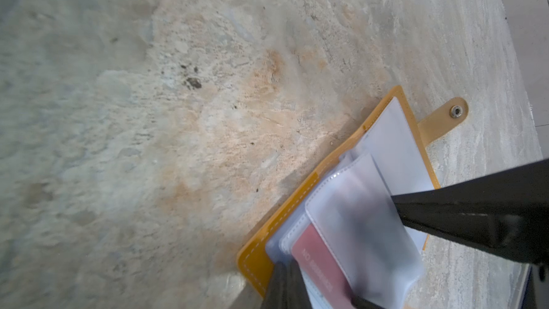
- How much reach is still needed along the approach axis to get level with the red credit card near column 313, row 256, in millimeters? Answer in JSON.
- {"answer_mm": 5}
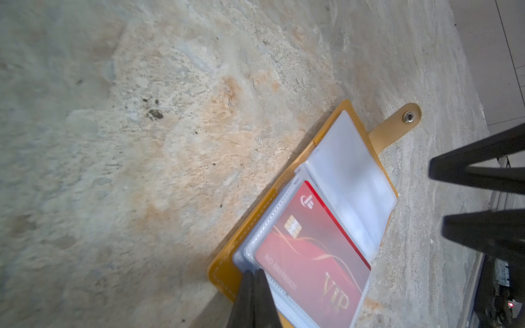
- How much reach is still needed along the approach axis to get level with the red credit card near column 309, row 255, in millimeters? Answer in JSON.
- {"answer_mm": 15}
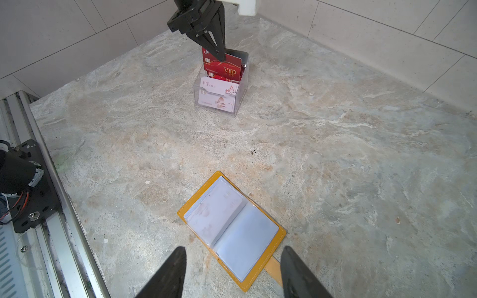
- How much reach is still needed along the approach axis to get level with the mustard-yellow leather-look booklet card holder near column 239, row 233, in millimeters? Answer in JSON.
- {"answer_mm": 134}
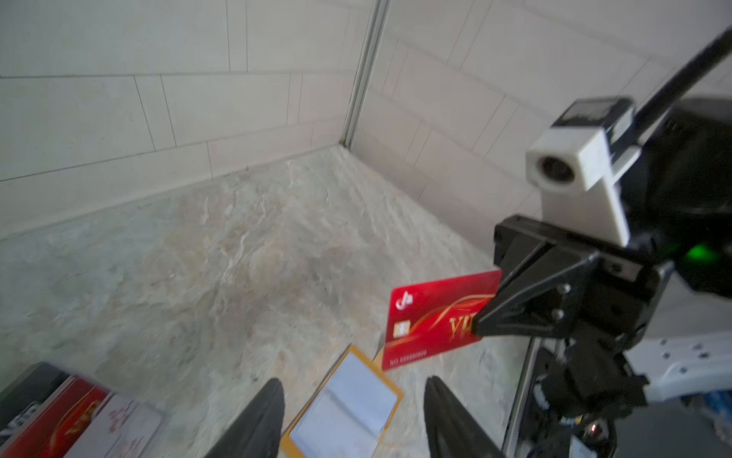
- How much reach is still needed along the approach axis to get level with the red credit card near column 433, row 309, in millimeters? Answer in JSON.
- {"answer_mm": 62}
